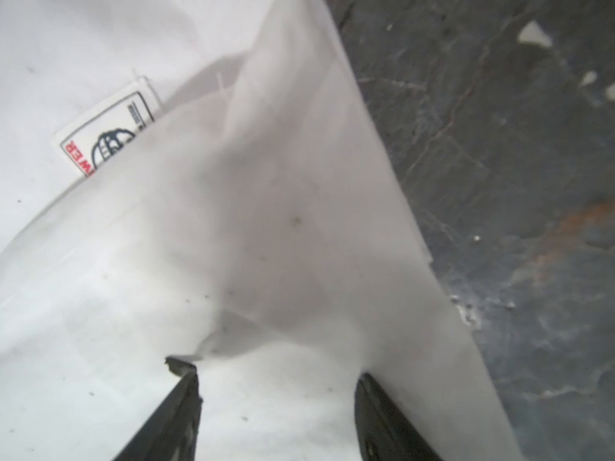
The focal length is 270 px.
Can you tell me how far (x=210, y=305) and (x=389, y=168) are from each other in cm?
7.7

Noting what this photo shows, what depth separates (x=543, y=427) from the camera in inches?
3.81

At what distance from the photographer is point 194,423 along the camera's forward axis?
83 mm

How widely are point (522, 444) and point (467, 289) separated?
54 mm

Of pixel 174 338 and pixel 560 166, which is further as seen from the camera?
pixel 174 338

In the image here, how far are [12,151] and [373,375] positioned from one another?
0.15 meters

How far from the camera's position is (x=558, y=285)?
0.288 ft

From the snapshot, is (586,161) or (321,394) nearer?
(586,161)

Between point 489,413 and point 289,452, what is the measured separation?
2.98 inches

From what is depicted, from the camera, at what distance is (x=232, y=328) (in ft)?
0.34

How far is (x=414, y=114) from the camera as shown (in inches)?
3.29

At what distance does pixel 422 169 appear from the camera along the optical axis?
0.09 metres

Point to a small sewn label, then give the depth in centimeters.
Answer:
[108, 130], 8.3 centimeters

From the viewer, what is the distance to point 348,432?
10.7 centimetres

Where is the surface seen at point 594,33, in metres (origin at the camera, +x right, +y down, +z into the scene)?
(0.070, -0.046, 0.075)

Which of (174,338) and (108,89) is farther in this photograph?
(174,338)

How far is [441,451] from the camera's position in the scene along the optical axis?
103 mm

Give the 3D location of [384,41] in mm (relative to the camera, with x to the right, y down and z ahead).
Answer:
(21, -51, 81)
